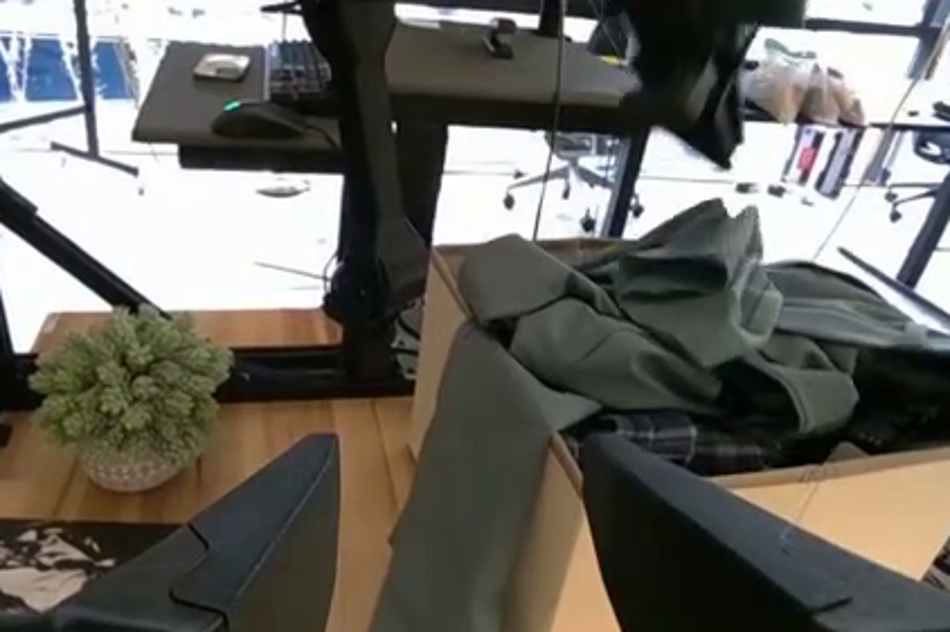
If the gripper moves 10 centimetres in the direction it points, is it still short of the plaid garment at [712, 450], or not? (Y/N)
Y
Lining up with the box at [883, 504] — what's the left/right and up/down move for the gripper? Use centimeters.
right 28.0, then down 18.9
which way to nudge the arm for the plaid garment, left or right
right
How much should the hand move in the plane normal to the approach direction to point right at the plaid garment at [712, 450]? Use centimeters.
right 16.6, then down 14.6
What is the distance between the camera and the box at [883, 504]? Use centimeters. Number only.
43.2
